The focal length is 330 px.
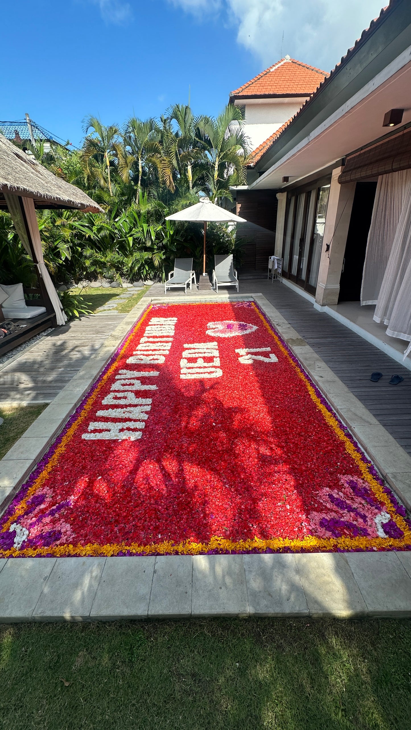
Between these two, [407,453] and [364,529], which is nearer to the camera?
[364,529]

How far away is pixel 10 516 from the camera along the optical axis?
2676 millimetres

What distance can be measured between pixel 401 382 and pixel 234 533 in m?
3.37

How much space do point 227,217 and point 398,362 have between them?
21.4 feet

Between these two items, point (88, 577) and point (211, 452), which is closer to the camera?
point (88, 577)

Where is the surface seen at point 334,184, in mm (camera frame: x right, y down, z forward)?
(2778, -3900, 7051)

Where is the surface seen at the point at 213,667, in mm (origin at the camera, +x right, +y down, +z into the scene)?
(41, 1629, 1762)

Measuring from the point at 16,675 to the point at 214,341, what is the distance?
526cm

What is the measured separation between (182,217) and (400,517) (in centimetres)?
902

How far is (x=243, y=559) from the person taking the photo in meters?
2.26

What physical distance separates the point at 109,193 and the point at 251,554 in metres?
14.2

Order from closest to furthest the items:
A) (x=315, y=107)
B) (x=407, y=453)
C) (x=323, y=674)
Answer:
(x=323, y=674) → (x=407, y=453) → (x=315, y=107)

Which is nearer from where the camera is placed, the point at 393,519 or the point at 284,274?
the point at 393,519

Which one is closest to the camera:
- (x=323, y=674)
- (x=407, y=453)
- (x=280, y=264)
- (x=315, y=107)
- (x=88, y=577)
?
(x=323, y=674)

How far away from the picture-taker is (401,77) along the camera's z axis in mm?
2939

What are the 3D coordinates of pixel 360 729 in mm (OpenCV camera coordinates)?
(734, 1722, 1546)

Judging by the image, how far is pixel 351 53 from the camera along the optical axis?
13.1 feet

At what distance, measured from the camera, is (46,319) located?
7.34 m

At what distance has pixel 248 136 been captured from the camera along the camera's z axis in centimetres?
1477

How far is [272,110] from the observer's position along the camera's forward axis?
16078mm

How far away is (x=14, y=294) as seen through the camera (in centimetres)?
736

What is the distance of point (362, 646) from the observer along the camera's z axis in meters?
1.83

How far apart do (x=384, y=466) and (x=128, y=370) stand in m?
3.80
